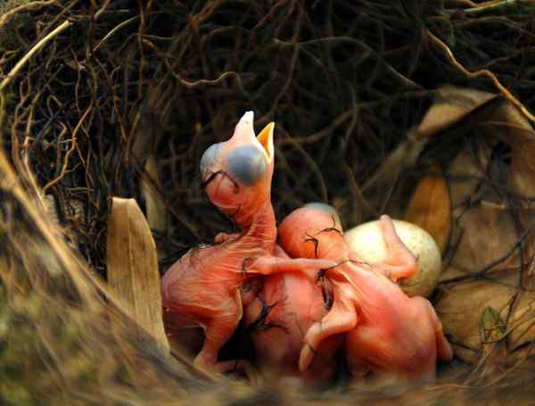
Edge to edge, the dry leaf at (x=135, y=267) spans 0.008 meters.
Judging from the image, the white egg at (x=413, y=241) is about 0.019 meters long.
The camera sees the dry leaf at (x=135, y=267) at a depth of 0.194 meters.
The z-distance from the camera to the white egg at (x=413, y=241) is 0.217 meters.
